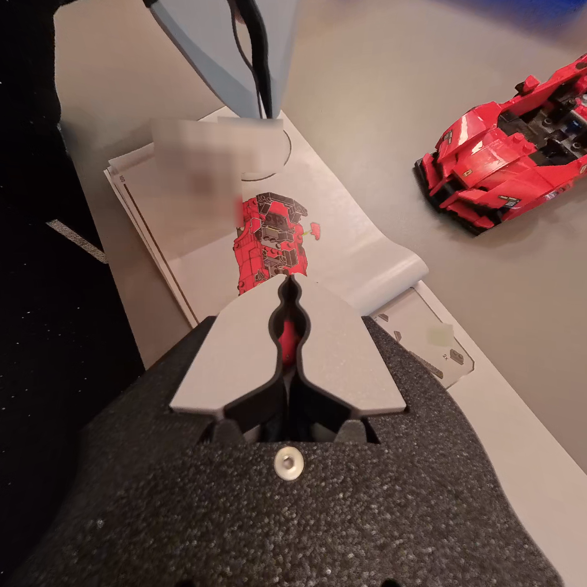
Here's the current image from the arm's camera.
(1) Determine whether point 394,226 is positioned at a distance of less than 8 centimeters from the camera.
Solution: No
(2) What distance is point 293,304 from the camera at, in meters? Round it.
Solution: Around 0.12 meters
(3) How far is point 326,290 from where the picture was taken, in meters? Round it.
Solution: Around 0.11 meters
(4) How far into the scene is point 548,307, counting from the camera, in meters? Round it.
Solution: Around 0.14 meters
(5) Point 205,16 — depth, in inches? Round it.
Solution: Around 4 inches
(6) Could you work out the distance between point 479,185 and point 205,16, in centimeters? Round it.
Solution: Around 15 centimeters
